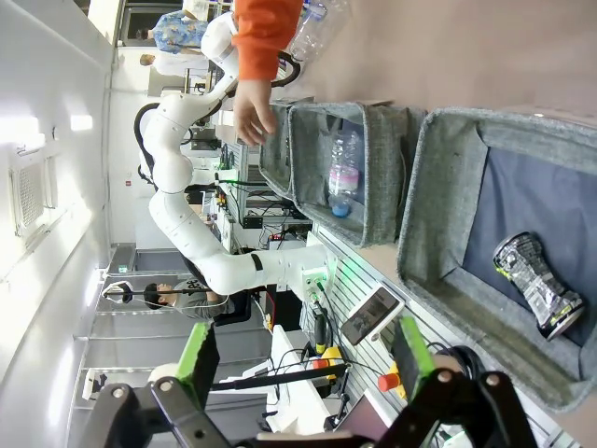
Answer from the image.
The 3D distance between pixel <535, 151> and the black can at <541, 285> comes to 14.2 cm.
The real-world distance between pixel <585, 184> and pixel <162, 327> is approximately 425.9 cm.
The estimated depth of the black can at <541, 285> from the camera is 25.9 cm.
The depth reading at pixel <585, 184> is 23.7 cm.
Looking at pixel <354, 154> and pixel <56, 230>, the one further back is pixel <56, 230>.
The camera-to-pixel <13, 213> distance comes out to 199.5 cm.
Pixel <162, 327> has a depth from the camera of 381.3 cm.
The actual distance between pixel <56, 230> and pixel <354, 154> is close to 346.5 cm.
